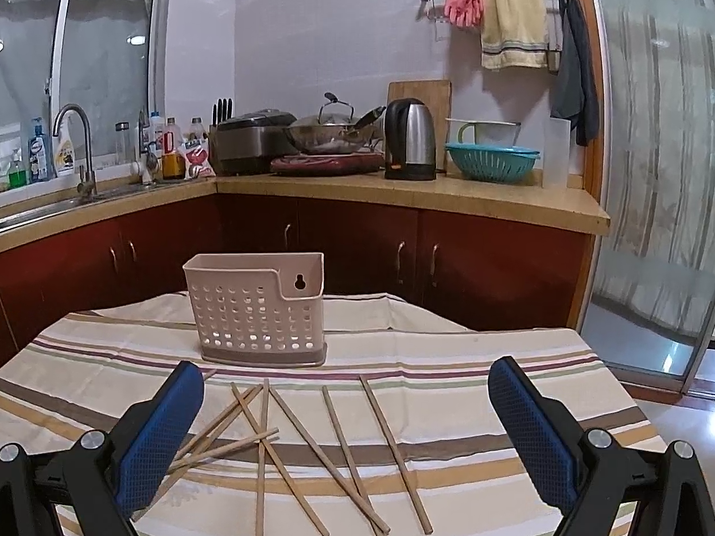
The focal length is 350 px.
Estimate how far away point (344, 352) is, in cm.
50.7
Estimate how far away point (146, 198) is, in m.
0.904
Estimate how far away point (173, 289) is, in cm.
104.2
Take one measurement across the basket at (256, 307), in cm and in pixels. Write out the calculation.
True size ≈ 16.0 cm
Edge pixels: (254, 253), (255, 366)
Size in pixels = √((255 - 254)² + (366 - 253)²) = 113 px
